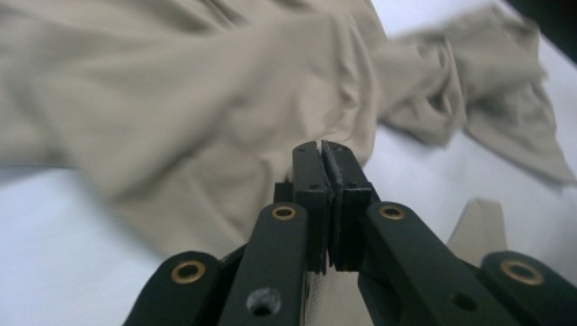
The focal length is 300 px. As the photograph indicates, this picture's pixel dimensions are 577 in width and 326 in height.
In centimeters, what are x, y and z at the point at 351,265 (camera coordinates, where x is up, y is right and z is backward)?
(-3.0, 1.9, -8.7)

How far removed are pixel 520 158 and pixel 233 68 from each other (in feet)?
0.829

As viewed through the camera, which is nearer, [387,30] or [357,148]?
[357,148]

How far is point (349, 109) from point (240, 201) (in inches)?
3.65

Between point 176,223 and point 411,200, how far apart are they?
5.81 inches

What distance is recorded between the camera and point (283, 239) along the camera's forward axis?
65mm

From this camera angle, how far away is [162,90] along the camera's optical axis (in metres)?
0.144

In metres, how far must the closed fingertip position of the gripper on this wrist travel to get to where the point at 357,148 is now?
0.075

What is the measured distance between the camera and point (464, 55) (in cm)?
22.9

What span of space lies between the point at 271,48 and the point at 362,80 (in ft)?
0.213

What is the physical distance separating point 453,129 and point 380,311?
0.187 metres

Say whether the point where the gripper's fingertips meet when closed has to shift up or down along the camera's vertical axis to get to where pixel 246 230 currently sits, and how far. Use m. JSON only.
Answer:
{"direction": "down", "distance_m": 0.028}

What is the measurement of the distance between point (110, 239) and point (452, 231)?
0.663 feet

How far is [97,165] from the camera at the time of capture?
128mm

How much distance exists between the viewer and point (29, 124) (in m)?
0.129

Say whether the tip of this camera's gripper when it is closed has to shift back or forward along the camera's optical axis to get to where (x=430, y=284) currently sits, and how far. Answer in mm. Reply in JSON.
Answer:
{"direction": "back", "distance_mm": 60}

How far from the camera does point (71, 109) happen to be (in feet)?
0.438

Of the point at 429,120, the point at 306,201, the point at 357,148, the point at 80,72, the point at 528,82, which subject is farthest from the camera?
the point at 528,82

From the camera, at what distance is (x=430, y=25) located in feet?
0.968

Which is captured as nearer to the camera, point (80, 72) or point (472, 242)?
point (80, 72)

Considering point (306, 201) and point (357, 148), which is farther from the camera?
point (357, 148)

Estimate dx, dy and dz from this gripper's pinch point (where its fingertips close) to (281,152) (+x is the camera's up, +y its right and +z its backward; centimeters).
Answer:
(0.8, -1.4, -5.3)

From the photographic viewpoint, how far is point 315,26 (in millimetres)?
183

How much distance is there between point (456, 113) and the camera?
22.0cm

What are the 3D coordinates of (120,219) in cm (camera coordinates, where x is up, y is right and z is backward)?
(-2.6, -7.7, -13.4)

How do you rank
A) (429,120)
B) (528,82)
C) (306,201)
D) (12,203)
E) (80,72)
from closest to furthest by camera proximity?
(306,201), (12,203), (80,72), (429,120), (528,82)

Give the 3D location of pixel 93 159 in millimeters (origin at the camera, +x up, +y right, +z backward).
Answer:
(2, -86, -129)
